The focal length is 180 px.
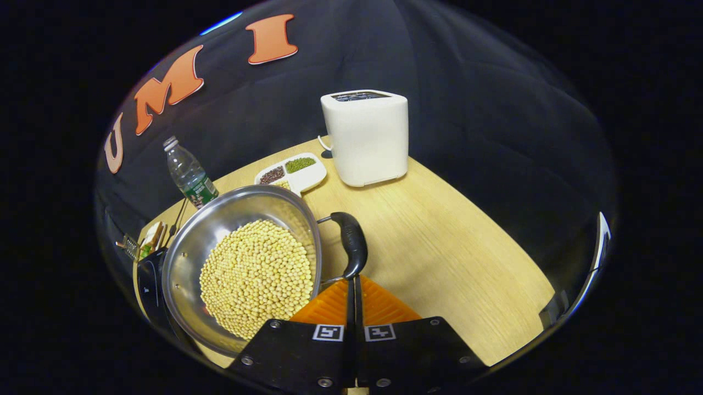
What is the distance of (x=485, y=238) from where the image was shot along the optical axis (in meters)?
0.17

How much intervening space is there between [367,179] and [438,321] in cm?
22.7

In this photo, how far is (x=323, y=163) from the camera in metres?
0.36

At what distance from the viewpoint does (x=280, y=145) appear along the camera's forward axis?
51.8 centimetres

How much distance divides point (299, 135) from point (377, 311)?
0.57 meters

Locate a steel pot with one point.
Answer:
(189, 258)

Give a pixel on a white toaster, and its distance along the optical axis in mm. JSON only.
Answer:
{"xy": [366, 137], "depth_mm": 212}

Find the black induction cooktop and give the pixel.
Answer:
[149,285]

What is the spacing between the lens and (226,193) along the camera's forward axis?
0.752ft

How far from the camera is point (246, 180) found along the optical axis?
1.225ft

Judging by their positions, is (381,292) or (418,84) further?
(418,84)

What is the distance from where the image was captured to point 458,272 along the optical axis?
15.3 cm

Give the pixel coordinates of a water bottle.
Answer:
[189, 175]

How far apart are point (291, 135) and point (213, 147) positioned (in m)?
0.27

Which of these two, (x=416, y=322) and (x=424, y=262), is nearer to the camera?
(x=416, y=322)

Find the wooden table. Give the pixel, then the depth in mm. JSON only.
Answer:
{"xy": [439, 247], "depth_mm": 183}

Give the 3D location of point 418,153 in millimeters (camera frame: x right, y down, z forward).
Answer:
(278, -231, 678)

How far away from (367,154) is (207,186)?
27.2cm

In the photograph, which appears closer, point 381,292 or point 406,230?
point 381,292

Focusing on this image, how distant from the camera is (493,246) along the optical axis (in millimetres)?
163

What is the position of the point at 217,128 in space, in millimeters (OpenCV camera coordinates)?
(-414, -255, 375)

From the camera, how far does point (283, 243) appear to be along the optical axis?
0.21 meters
